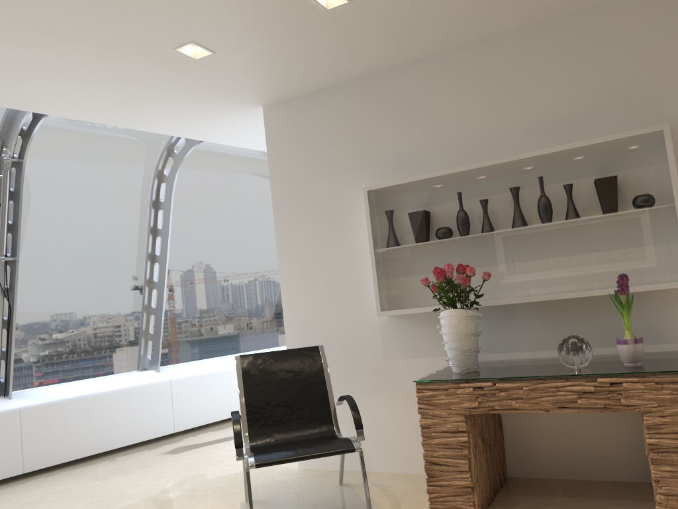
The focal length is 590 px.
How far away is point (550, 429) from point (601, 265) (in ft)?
3.57

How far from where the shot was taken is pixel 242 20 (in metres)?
3.37

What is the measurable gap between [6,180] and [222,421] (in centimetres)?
359

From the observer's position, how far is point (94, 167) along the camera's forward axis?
5.92m

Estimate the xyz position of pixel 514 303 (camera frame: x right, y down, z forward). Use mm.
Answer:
(1146, 322, 3827)

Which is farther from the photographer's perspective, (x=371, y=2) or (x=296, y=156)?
(x=296, y=156)

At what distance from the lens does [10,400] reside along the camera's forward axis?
5.34 metres

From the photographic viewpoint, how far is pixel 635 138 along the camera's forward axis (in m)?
3.37

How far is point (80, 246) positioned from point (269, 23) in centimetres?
360

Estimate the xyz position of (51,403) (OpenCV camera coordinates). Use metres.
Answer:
(-2.66, 1.38, 5.44)

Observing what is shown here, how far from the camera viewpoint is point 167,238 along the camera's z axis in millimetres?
6380

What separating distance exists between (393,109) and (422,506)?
2.66 meters

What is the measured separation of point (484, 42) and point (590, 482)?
2.88 m

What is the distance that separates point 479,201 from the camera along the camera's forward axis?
3.78 metres

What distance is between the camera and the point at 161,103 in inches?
177

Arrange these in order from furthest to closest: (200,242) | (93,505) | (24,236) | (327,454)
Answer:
(200,242), (24,236), (93,505), (327,454)

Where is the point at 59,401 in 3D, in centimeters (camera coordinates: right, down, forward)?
(-262, 138, 549)

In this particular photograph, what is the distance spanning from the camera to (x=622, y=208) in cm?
339

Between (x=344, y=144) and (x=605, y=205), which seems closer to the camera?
(x=605, y=205)

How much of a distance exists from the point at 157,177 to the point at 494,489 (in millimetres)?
4718

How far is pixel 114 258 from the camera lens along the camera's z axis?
6270 millimetres

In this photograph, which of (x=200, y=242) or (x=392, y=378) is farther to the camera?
(x=200, y=242)

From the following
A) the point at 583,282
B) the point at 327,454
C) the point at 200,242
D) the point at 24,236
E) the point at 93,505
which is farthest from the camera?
the point at 200,242
